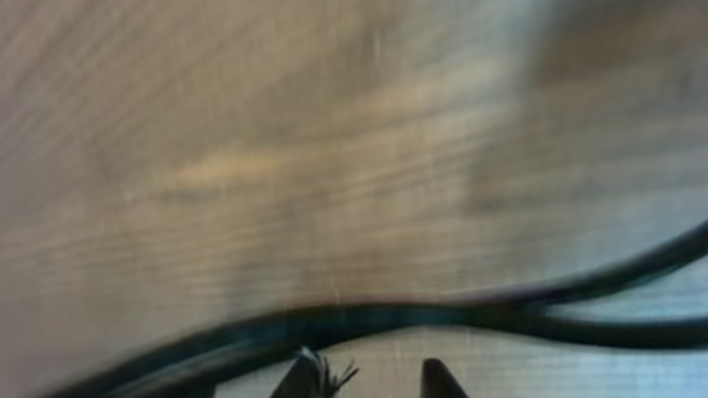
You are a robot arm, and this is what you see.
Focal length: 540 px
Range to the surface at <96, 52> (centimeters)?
roughly 21.3 centimeters
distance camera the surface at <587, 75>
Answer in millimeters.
roughly 130 millimeters
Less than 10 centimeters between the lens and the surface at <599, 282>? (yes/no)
no
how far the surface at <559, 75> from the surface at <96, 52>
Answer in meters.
roughly 0.174 meters
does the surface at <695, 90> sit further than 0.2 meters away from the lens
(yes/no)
no
